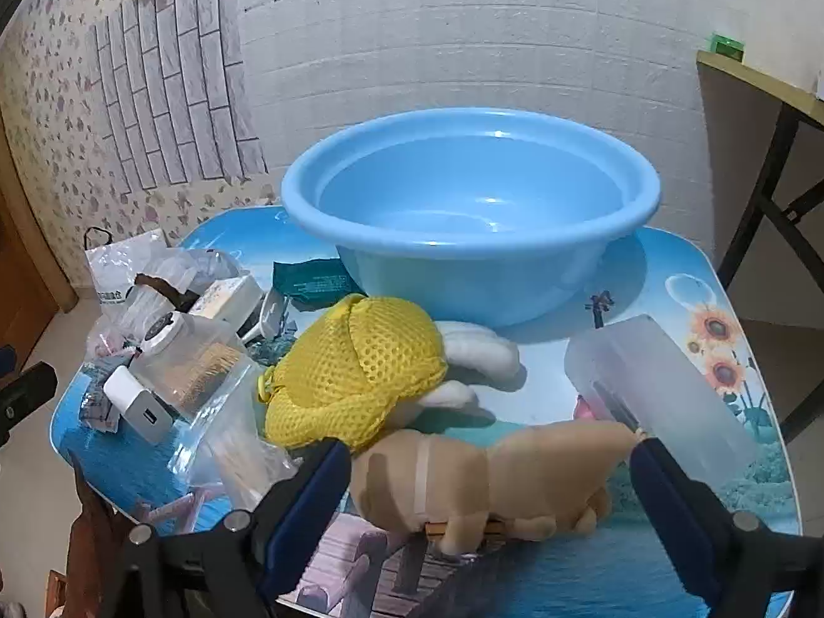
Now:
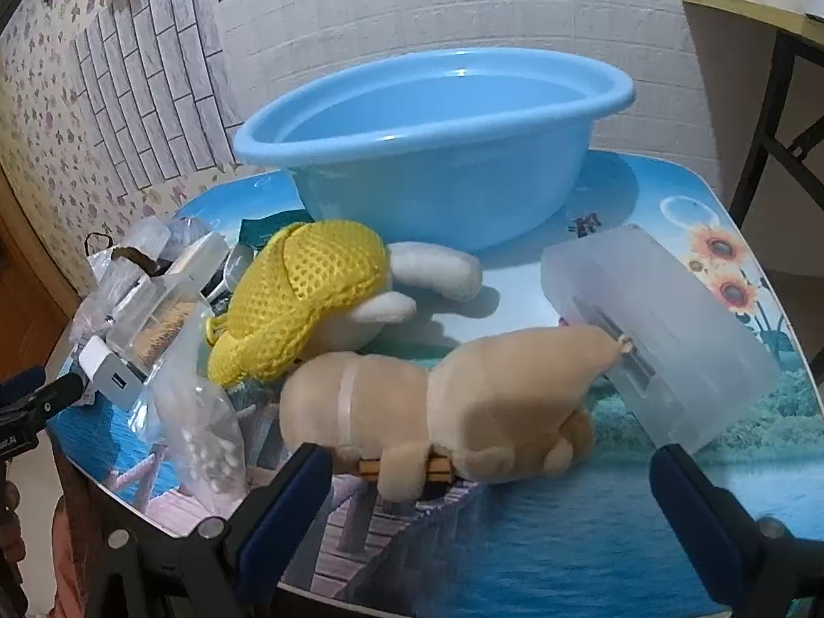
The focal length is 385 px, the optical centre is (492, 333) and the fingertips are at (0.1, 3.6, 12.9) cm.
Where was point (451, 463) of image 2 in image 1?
[504, 527]
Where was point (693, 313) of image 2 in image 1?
[692, 401]
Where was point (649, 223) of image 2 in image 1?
[657, 306]
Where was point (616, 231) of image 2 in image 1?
[632, 322]
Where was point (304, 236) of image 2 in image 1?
[369, 318]
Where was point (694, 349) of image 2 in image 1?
[691, 433]
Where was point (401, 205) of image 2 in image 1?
[447, 287]
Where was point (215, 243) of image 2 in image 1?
[249, 287]
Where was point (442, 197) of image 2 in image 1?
[484, 282]
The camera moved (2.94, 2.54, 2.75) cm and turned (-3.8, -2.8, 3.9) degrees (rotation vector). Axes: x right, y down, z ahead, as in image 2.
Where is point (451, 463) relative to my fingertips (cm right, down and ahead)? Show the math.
Match in image 1: (504, 527)
Lens distortion: significant, but it mostly cancels in the depth
With the camera's turn undone = (504, 527) rotated by (3.8, 2.8, -3.9) degrees = (534, 495)
Parallax in x = 534 − 451 = 83 px
Pixels from centre = 534 − 492 = 42 px
Depth = (focal length × move right − pixels from centre × move ahead) / parallax = (385 × 2.94 − 42 × 2.75) / 83 = (1131.9 − 115.5) / 83 = 1016.4 / 83 = 12.2 cm
Right of the camera ≈ -1.4 cm
Down from the camera ≈ 4.3 cm
Offset = (right, down, depth) − fingertips = (-1.4, 4.3, 12.2) − (0.1, 3.6, 12.9) = (-1.5, 0.7, -0.7) cm
Between the fingers? yes
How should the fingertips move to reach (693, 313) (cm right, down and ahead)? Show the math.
Match in image 1: (692, 401)
Lens distortion: too large to triangulate
Depth by eye ≈ 14.9 cm
Right of the camera ≈ 8.6 cm
Down from the camera ≈ -0.9 cm
Offset = (right, down, depth) − fingertips = (8.6, -0.9, 14.9) − (0.1, 3.6, 12.9) = (8.5, -4.5, 2.0) cm
Between the fingers? no
